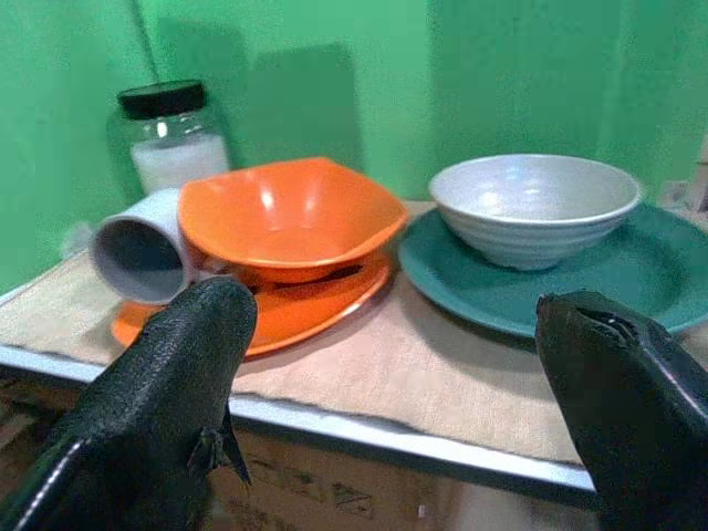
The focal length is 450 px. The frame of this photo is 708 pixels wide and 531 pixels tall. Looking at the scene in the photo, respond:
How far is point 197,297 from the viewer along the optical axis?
84 millimetres

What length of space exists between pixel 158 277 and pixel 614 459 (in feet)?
1.179

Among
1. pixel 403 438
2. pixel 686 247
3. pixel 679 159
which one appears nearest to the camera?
pixel 403 438

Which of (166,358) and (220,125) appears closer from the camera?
(166,358)

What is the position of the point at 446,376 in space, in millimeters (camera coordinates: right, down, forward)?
(55, 68, 276)

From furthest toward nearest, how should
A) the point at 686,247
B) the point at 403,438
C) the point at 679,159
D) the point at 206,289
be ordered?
the point at 679,159, the point at 686,247, the point at 403,438, the point at 206,289

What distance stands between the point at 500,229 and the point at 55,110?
441 mm

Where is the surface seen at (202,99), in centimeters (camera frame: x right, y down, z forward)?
(-16.8, -18.2, 49.1)

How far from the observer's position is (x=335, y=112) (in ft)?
1.629

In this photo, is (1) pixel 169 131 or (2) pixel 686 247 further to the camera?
(1) pixel 169 131

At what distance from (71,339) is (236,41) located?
0.349 metres

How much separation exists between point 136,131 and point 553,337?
50.6 centimetres

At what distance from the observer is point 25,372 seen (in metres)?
0.338

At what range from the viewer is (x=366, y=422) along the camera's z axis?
0.842 ft

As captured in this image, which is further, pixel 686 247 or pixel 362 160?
pixel 362 160

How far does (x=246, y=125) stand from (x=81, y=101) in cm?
17.1

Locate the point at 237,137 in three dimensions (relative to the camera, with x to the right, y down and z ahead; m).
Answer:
(-0.148, -0.158, 0.556)

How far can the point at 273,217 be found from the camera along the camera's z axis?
0.430 metres

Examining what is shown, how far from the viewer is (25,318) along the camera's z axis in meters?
0.386

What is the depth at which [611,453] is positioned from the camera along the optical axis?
7.4cm

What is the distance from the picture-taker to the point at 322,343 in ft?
1.027

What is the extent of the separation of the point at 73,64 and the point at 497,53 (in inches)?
16.52

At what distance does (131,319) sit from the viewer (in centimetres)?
35.0
